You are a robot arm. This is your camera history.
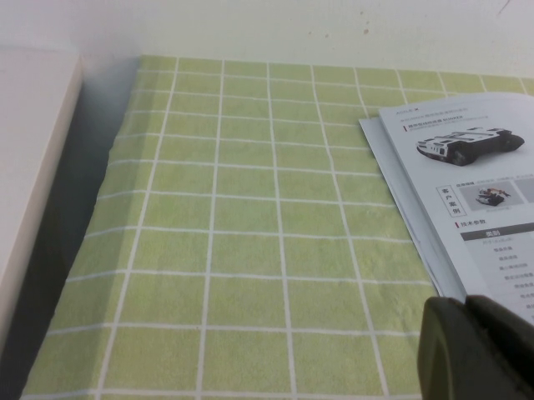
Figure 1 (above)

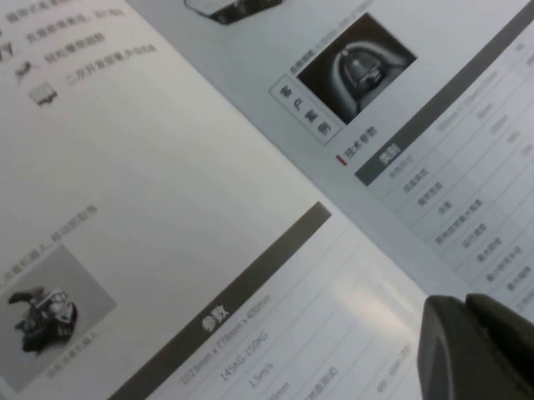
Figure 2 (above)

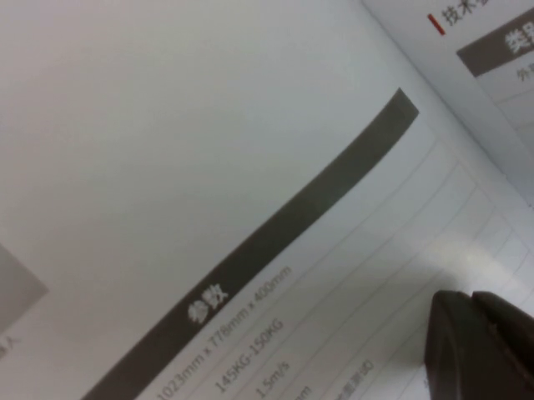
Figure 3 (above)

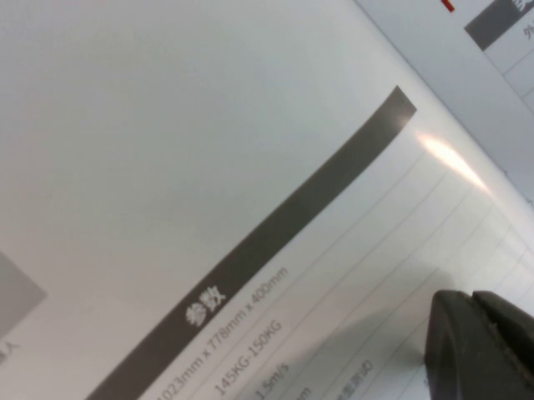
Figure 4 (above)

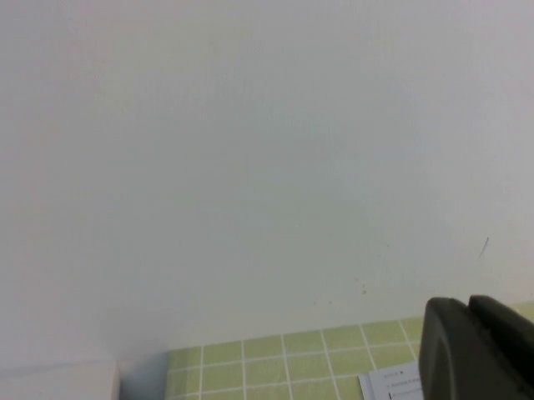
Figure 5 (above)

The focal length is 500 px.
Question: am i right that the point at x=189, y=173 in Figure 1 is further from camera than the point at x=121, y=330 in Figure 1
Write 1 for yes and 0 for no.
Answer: 1

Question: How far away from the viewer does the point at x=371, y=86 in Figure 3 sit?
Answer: 10.7 cm.

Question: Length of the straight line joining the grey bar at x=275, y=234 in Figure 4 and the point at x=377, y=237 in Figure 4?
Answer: 2.0 cm.

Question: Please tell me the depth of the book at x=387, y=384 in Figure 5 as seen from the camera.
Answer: 52.7 cm.

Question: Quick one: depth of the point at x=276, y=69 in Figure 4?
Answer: 8.9 cm.

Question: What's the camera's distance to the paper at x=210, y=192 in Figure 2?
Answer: 18.1 cm.

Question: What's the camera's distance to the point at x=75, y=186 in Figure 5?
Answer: 46.7 cm.

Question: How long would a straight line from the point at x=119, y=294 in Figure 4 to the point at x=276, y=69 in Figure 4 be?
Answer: 4.8 cm.

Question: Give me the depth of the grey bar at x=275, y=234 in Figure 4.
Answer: 8.6 cm.

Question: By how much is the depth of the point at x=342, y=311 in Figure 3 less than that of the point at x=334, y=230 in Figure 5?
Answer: 43.1 cm.

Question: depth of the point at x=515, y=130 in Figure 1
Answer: 47.8 cm.

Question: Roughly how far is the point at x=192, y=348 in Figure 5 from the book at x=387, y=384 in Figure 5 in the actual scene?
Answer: 22.3 cm.

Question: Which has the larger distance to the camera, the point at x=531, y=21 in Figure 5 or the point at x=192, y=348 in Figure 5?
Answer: The point at x=192, y=348 in Figure 5.

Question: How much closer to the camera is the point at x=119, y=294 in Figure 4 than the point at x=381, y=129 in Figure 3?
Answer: 2.0 cm.

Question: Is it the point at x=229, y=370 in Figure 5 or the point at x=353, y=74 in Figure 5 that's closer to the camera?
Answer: The point at x=353, y=74 in Figure 5.

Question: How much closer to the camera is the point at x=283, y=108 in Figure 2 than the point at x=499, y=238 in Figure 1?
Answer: 17.8 cm.

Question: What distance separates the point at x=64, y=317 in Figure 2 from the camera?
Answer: 15.8 cm.

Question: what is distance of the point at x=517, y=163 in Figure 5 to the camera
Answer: 51.0 cm.

